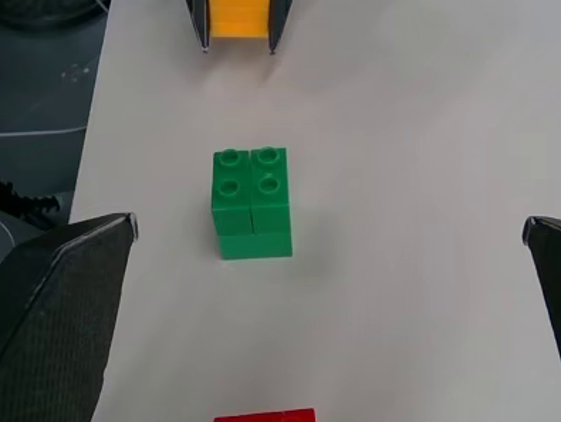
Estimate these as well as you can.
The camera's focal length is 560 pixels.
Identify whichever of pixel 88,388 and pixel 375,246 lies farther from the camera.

Pixel 375,246.

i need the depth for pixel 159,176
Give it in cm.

27.5 centimeters.

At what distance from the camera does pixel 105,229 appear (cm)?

8.8 centimeters.

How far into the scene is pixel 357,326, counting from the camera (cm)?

22.0 centimeters.

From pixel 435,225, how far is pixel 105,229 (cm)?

18.4 centimeters.

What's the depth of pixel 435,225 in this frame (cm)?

24.5 centimeters.

